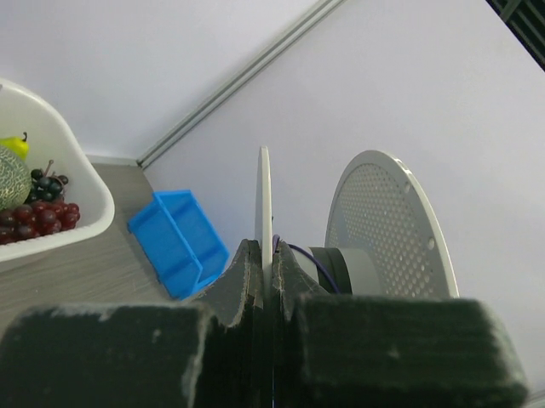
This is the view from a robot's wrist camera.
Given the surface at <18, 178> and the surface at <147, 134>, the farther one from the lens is the surface at <147, 134>.
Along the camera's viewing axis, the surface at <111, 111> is 73.3 cm out.
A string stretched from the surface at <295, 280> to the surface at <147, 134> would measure 90.6 cm.
